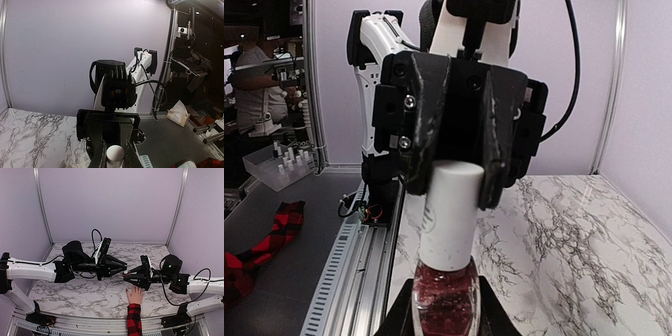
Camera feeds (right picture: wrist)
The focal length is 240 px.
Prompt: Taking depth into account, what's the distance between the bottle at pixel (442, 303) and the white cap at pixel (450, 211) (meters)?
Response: 0.03 m.

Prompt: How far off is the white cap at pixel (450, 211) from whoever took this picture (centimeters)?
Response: 6 cm.

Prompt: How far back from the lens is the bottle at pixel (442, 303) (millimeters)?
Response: 62 mm.

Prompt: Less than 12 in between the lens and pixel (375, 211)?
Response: No.

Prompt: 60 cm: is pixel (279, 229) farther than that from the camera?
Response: No.

